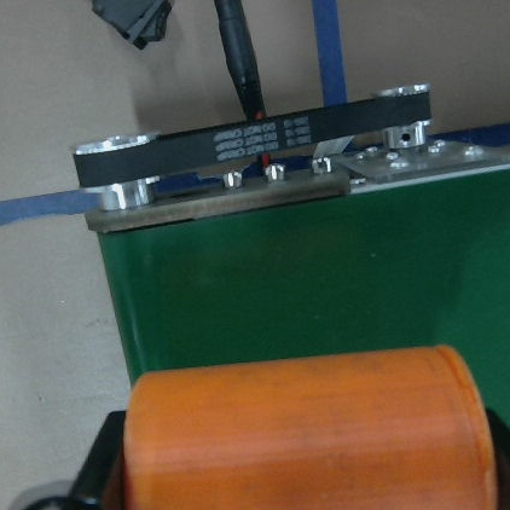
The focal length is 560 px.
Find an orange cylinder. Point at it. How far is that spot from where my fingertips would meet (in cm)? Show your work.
Where the fingertips would meet: pixel (296, 425), depth ~ 16.0 cm
Orange cylinder: pixel (305, 428), depth ~ 11.2 cm
Forward = object depth - fingertip depth = 11.2 - 16.0 = -4.8 cm
Right of the fingertips ~ -0.2 cm
Down from the fingertips ~ -1.7 cm
Distance = sqrt(forward**2 + right**2 + down**2) = sqrt((-4.8)**2 + (-0.2)**2 + (-1.7)**2) = 5.1 cm
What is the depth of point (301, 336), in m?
0.182
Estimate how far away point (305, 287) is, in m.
0.179
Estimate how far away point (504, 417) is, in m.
0.196
